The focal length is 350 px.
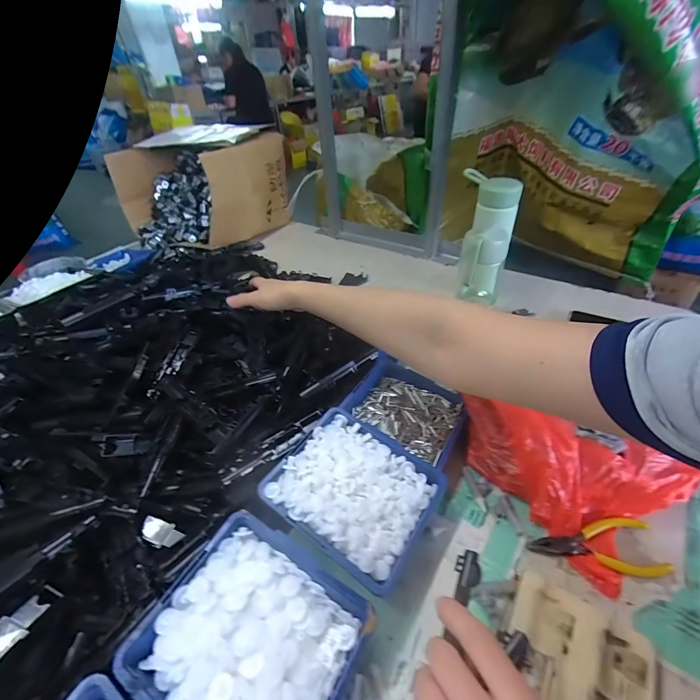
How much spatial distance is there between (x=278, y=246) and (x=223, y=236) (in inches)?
5.15

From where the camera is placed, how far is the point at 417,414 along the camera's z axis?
16.06 inches

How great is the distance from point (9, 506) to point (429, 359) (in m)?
0.400

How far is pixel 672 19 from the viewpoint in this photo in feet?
1.263

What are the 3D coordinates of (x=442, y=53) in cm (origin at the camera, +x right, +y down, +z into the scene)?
(14.7, -47.0, 55.3)

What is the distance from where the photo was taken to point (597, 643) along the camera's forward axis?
10.15 inches

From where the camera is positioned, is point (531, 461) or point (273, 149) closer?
point (531, 461)

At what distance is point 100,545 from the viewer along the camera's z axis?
30.9cm

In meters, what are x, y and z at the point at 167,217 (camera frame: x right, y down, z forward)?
(-0.494, -0.357, 0.945)

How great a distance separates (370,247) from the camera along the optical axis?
85.3 centimetres

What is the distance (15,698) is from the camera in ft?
0.774

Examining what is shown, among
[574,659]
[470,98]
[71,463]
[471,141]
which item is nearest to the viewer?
[574,659]

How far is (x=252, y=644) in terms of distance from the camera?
9.59 inches

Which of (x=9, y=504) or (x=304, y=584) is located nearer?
(x=304, y=584)

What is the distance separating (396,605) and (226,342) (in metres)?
0.378

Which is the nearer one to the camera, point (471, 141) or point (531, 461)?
point (531, 461)

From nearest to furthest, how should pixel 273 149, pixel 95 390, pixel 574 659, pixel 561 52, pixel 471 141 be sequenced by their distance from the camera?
pixel 574 659 → pixel 95 390 → pixel 561 52 → pixel 471 141 → pixel 273 149

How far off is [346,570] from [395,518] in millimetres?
62

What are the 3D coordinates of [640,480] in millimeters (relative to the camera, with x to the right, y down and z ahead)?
(274, 123, 329)

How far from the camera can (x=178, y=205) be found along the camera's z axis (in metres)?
0.899

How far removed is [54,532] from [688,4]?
828mm

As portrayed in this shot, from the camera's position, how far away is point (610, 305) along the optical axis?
2.081 feet

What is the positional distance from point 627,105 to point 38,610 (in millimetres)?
928
